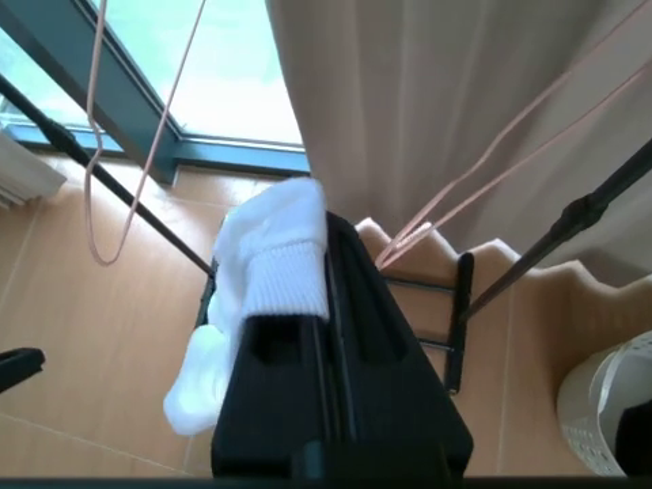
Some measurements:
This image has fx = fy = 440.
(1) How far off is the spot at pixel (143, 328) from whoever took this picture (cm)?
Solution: 140.3 centimeters from the camera.
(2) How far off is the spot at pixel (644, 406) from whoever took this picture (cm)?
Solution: 121.5 centimeters from the camera.
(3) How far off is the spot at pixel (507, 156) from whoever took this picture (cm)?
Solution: 87.7 centimeters from the camera.
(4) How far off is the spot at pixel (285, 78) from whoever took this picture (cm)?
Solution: 71.3 centimeters from the camera.
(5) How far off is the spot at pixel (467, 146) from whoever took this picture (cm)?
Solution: 88.6 centimeters from the camera.
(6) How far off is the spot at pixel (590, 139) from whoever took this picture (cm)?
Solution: 82.4 centimeters from the camera.
